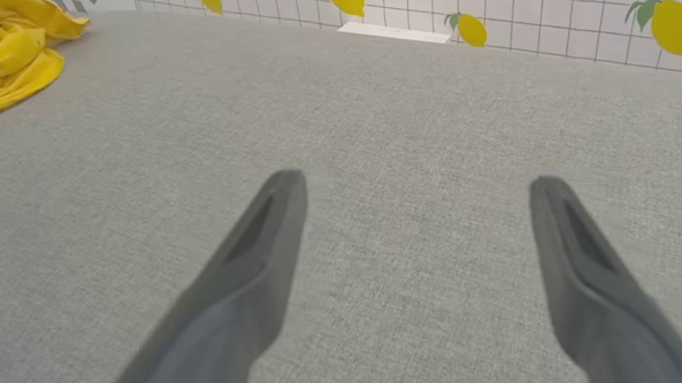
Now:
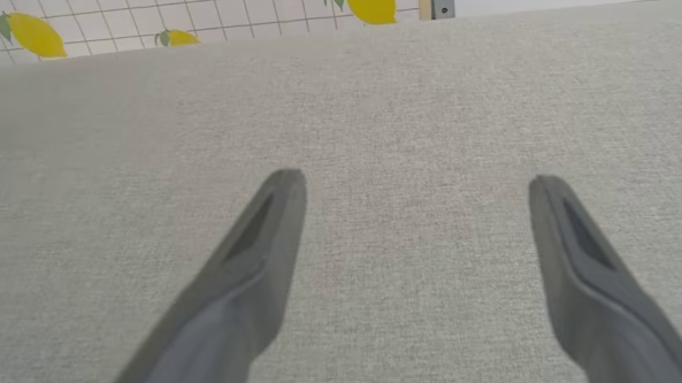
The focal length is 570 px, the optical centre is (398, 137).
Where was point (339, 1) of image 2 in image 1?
[642, 21]
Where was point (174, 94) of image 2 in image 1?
[552, 117]
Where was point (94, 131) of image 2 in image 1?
[480, 137]
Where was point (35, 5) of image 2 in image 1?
out of view
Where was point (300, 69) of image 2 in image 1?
out of view
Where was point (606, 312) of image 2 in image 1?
on the gripper
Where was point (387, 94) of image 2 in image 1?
out of view
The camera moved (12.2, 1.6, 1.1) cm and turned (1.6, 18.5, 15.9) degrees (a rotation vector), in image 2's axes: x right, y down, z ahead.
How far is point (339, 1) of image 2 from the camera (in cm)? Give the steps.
Same point in image 1: (642, 21)
Lens distortion: small
Without the rotation = (642, 21) rotated by (-1.6, -18.5, -15.9) degrees = (411, 12)
Shift in x = 411 - 339 = 72 px
Pixels from centre = 411 - 398 = 13 px
Depth = (focal length · move right - pixels from centre · move ahead) / shift = (570 · 12.2 - 13 · 1.1) / 72 = (6954 - 14.3) / 72 = 6939.7 / 72 = 96.4 cm
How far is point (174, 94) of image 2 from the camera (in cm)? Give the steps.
Same point in image 1: (552, 117)
Lens distortion: small
Without the rotation = (552, 117) rotated by (-1.6, -18.5, -15.9) degrees = (358, 118)
Shift in x = 358 - 174 = 184 px
Pixels from centre = 358 - 398 = -40 px
Depth = (focal length · move right - pixels from centre · move ahead) / shift = (570 · 12.2 - (-40) · 1.1) / 184 = (6954 - (-44)) / 184 = 6998 / 184 = 38.0 cm
